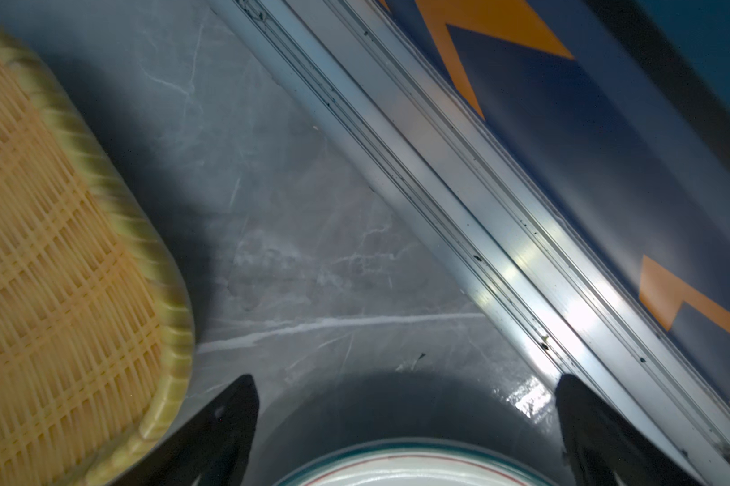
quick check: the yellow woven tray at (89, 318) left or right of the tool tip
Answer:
left
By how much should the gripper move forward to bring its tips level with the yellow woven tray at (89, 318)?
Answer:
Around 4.0cm to go.
